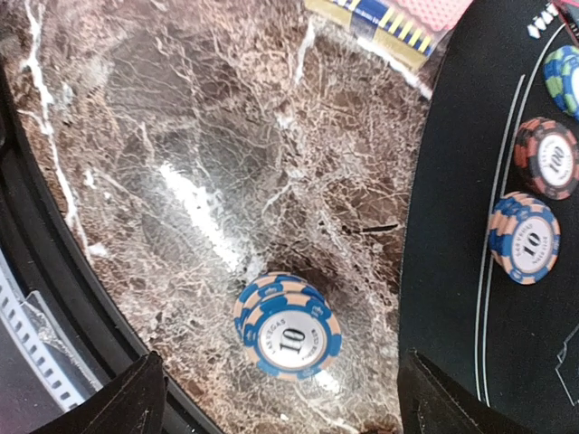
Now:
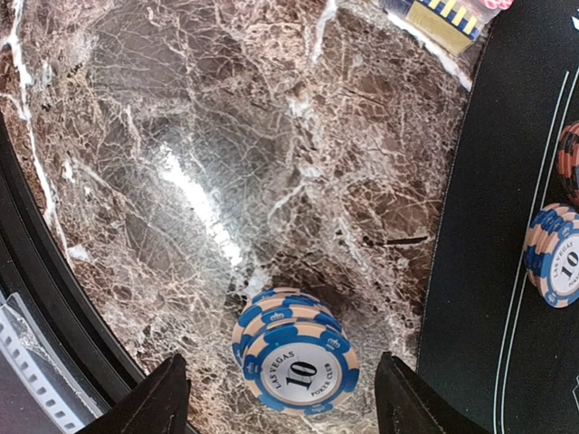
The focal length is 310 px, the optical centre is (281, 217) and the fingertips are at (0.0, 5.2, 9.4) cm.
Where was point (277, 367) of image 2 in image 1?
[272, 334]
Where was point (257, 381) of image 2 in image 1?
[255, 347]
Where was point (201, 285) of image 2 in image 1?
[207, 272]
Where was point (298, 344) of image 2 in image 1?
[288, 311]
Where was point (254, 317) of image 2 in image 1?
[252, 293]
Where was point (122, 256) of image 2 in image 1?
[138, 251]
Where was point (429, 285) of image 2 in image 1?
[402, 266]
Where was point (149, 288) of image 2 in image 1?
[162, 278]
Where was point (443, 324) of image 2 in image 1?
[419, 301]
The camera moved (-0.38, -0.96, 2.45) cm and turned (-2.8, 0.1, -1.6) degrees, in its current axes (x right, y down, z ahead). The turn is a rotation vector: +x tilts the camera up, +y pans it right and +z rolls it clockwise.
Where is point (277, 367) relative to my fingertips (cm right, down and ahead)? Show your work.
In image 1: (272, 334)
Lens distortion: too large to triangulate
Depth by eye: about 9.5 cm
Right of the camera: about -0.1 cm
Down from the camera: about 5.0 cm
From the fingertips = (right, down, depth) - fingertips = (-0.1, 5.0, 9.5) - (0.0, 5.2, 9.4) = (-0.1, -0.2, 0.1) cm
If I closed now, would that point be between the fingertips? yes
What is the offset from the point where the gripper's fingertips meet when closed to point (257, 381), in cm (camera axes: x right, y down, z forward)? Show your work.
In image 1: (255, 347)
Lens distortion: too large to triangulate
Depth by eye: about 9.7 cm
Right of the camera: about -0.8 cm
Down from the camera: about 5.6 cm
From the fingertips = (right, down, depth) - fingertips = (-0.8, 5.6, 9.7) - (0.0, 5.2, 9.4) = (-0.8, 0.4, 0.3) cm
If I closed now, would that point be between the fingertips? yes
